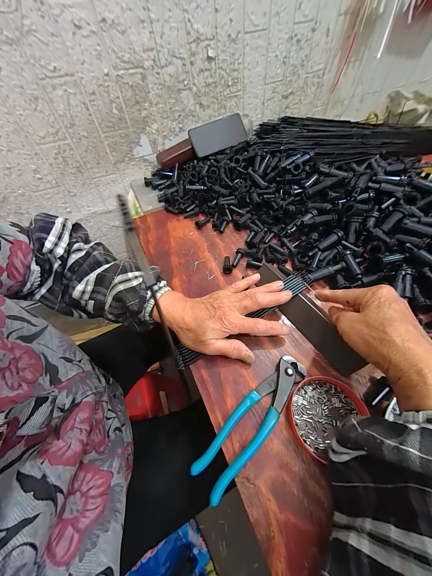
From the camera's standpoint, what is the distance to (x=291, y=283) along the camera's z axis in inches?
11.39

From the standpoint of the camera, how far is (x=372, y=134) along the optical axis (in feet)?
1.859

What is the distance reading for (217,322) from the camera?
24.6 cm

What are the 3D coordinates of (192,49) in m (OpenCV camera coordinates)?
(-0.059, -0.602, 0.482)

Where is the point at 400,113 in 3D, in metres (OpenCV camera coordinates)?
(0.827, -0.785, 0.858)

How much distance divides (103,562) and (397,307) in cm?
29.3

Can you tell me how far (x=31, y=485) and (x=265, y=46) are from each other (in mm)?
946

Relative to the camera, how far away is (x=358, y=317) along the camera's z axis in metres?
0.193

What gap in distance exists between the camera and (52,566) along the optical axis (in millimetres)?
120

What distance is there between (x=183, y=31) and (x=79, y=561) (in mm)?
862

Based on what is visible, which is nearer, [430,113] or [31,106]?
[31,106]

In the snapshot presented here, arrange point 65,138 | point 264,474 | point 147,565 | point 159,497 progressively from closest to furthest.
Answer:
point 264,474
point 159,497
point 65,138
point 147,565

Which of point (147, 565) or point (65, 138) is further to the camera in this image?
point (147, 565)

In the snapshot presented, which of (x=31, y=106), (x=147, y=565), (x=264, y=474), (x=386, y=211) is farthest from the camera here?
(x=147, y=565)

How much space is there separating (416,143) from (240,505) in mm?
1340

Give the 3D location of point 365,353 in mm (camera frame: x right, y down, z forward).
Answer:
(144, 64, 185)

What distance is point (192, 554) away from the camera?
2.109ft

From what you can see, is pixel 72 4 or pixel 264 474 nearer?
pixel 264 474

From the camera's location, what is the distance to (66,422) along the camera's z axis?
0.584ft

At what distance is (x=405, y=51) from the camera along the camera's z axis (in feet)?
2.385

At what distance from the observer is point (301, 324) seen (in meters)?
0.283

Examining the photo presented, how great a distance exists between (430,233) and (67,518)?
21.93 inches

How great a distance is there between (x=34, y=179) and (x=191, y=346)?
0.652m
